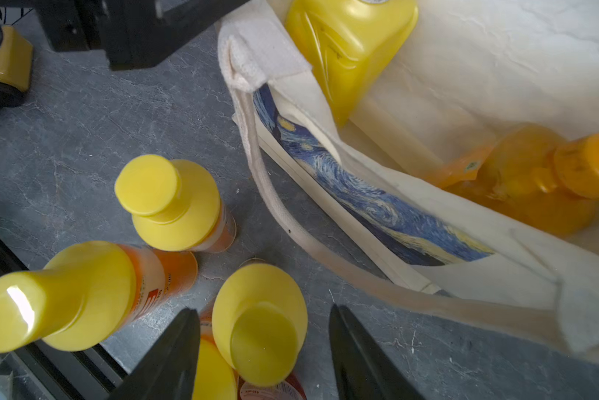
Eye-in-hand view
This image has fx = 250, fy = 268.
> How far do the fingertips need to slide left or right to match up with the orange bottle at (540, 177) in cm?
Right: 19.2cm.
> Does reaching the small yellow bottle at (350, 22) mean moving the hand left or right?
Right.
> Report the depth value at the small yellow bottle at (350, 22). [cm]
17.0cm.
